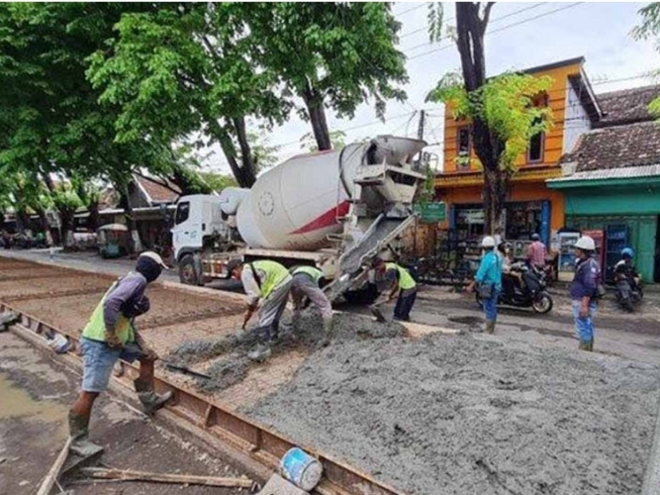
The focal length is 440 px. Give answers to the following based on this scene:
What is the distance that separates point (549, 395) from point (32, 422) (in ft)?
15.5

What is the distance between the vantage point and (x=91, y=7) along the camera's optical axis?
9.75 metres

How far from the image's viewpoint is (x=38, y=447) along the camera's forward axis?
3.71 metres

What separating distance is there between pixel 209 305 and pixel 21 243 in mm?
33357

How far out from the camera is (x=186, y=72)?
31.3 feet

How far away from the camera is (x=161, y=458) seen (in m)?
3.46

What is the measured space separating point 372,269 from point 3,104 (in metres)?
10.6

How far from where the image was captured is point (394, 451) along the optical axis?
3.05 m

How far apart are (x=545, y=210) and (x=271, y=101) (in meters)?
8.99

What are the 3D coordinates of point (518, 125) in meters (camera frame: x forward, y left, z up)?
(10.64, -4.56, 2.96)

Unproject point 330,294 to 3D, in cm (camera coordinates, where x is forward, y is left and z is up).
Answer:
(770, -2, -82)

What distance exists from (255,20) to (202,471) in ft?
25.1

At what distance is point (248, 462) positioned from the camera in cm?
322

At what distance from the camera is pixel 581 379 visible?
13.4 ft

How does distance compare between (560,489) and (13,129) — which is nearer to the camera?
(560,489)

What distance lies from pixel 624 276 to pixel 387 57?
6924 millimetres

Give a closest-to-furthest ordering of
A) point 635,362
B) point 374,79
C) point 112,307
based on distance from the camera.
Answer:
point 112,307
point 635,362
point 374,79

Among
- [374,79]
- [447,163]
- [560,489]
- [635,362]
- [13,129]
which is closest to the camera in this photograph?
[560,489]

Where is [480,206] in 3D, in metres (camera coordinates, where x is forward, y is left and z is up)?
(15.22, -5.22, 1.42)

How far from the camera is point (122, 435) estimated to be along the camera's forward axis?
3833mm

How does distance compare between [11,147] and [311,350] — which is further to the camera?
[11,147]

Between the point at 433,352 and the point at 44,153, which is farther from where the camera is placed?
the point at 44,153

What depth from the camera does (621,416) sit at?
11.2ft
